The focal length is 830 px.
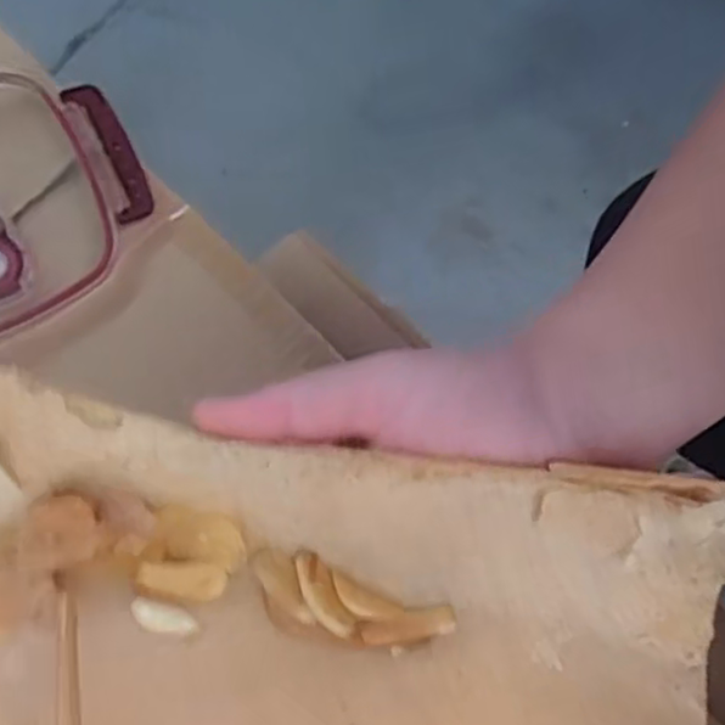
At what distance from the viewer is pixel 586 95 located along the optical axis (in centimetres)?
94.7

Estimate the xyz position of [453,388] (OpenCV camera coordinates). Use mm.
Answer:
(29, 9, 264)

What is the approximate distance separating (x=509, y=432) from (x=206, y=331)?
0.935 feet

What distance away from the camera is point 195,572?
26.5 cm

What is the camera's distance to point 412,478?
25.0cm

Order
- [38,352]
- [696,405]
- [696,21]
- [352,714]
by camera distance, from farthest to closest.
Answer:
[696,21] → [38,352] → [696,405] → [352,714]

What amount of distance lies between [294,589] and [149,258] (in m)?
0.30

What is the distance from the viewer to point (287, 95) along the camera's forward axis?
3.062 ft

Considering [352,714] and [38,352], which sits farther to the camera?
[38,352]

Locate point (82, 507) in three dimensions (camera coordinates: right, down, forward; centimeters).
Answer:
(-8.5, 4.5, 26.0)

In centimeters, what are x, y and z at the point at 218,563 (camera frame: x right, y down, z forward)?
(-4.6, 6.5, 26.6)

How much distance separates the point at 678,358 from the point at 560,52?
2.567ft

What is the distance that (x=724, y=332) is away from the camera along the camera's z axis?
29.0 cm

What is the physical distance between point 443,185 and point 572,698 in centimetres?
70.1

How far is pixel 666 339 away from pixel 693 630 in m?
0.10

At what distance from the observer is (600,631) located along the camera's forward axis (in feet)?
0.86

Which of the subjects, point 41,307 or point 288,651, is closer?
point 288,651

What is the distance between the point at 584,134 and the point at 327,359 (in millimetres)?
559

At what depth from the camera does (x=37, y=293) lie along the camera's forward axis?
1.731 feet

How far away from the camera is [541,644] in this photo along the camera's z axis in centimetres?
26.2

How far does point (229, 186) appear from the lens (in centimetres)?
92.4

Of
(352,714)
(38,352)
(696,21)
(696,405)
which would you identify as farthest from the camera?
(696,21)

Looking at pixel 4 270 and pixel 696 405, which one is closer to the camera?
pixel 696 405
